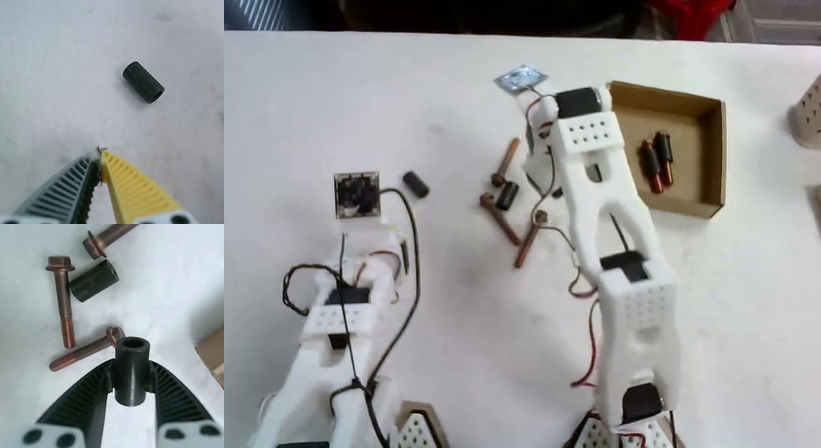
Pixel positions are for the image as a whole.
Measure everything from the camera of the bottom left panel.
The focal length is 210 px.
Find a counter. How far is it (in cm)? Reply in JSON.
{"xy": [192, 280], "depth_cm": 16.1}
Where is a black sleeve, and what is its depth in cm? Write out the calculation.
Position in the image: (132, 373)
Opposite edges: (134, 337), (134, 406)
Apparent size = 406 - 337 = 69 px
Real size: about 4.1 cm
Distance from the camera = focal length * real size / apparent size = 210 * 4.1 / 69 = 12.5 cm
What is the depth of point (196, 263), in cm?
15.7
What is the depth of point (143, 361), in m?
0.116
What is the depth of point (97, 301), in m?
0.166
